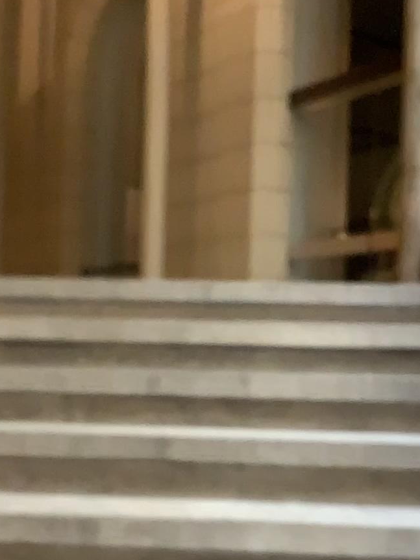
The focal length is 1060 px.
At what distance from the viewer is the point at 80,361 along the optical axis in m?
3.11

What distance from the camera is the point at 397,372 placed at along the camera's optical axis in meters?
2.97

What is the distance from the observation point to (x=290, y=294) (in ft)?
11.9

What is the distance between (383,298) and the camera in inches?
139

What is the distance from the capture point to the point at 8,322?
345cm

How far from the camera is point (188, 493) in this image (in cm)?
239

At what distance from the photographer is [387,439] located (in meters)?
2.55

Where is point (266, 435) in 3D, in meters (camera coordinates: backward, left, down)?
(-2.57, -0.14, 0.38)

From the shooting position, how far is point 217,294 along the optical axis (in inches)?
144

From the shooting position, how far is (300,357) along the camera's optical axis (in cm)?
309
